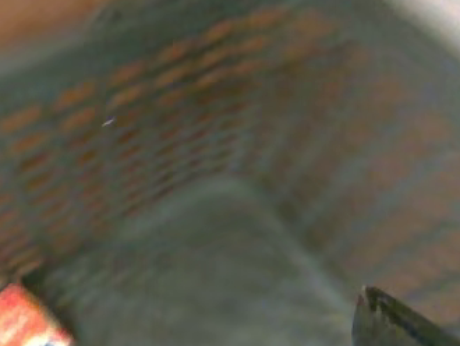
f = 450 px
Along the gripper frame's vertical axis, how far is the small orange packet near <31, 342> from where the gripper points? 22.9 cm down
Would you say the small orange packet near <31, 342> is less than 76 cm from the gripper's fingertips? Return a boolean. true
